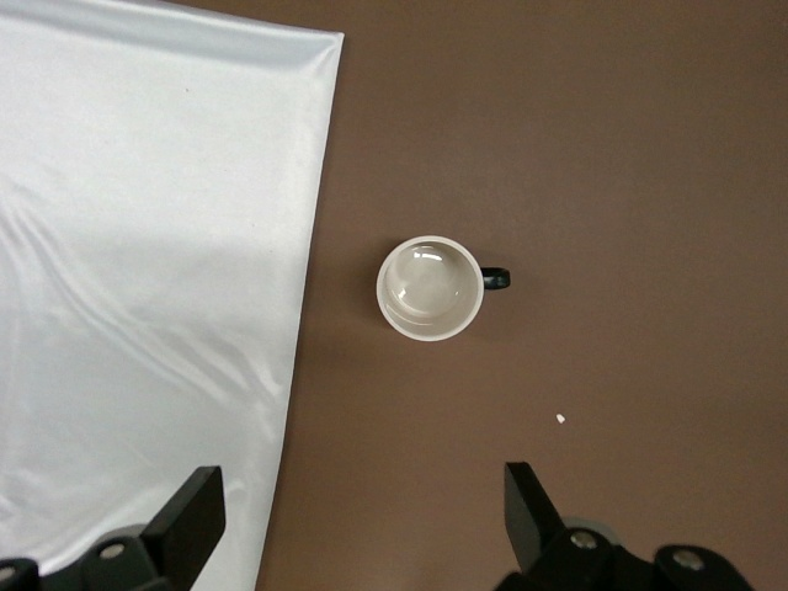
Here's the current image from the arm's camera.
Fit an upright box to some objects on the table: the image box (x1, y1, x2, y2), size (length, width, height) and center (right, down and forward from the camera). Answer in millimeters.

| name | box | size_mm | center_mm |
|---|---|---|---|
| white mug | [377, 235, 510, 341] | [110, 94, 75] | [36, -11, 469] |

